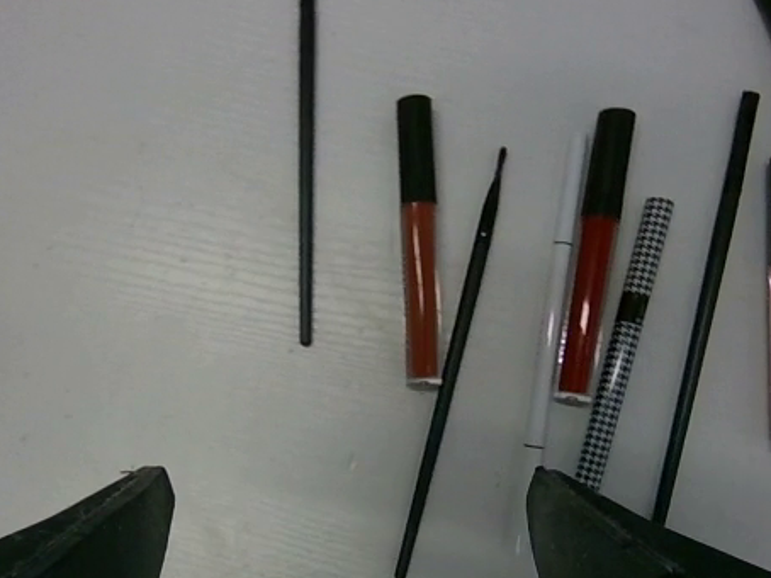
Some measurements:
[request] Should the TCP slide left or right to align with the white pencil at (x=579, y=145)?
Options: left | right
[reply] right
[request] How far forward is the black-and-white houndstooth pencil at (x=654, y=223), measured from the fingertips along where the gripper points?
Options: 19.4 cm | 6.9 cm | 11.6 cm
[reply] 11.6 cm
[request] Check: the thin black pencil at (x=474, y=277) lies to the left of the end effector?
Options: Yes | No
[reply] No
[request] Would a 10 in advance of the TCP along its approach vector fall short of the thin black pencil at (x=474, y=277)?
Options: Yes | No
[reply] No
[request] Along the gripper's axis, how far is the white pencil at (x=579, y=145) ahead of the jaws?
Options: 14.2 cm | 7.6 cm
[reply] 14.2 cm
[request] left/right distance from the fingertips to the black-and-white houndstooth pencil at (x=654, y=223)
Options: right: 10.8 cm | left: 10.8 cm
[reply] right: 10.8 cm
